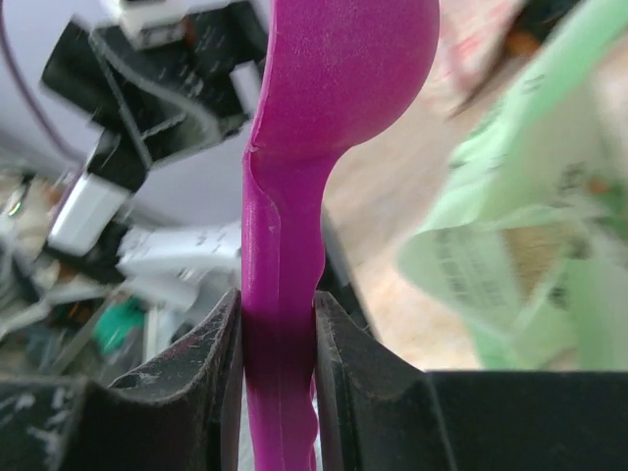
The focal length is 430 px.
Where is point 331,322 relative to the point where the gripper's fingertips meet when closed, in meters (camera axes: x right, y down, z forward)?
(0.014, 0.001, -0.039)

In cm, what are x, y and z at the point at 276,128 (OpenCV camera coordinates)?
(-0.9, -2.6, 10.2)

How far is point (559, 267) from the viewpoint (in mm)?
251

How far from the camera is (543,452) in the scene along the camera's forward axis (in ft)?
0.103

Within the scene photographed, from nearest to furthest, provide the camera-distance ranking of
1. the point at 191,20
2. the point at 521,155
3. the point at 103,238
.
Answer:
the point at 521,155
the point at 191,20
the point at 103,238

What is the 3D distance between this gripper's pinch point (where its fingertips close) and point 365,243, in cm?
50.9

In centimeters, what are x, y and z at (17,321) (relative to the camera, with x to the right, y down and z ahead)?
(-55.9, 16.1, 76.8)

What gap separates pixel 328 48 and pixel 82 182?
457 mm

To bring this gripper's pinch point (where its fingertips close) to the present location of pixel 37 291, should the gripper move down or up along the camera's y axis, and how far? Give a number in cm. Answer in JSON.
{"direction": "down", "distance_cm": 7.9}

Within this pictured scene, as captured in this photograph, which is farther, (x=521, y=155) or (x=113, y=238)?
(x=113, y=238)

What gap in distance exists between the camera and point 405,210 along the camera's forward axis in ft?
2.030

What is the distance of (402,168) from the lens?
66.1 cm

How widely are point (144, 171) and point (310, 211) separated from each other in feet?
1.222

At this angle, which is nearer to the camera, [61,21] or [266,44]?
[266,44]

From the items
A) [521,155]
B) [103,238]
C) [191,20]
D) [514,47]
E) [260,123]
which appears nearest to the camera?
[260,123]

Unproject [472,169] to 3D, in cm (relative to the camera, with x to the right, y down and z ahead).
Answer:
(10.7, -4.5, 29.2)

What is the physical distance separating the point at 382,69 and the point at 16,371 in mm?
4318

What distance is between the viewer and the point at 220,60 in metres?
0.335

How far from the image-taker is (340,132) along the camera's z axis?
0.347ft

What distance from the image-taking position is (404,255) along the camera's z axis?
26.8 cm

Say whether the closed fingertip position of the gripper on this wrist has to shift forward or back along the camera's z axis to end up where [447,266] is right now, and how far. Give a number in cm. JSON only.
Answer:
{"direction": "forward", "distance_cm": 11.5}

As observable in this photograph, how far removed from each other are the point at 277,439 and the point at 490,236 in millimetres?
178

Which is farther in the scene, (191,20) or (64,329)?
(64,329)

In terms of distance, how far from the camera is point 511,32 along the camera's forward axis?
1.789 ft

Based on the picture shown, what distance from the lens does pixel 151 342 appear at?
103.1cm

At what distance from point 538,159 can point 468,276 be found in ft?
0.275

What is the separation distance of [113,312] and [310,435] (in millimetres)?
2726
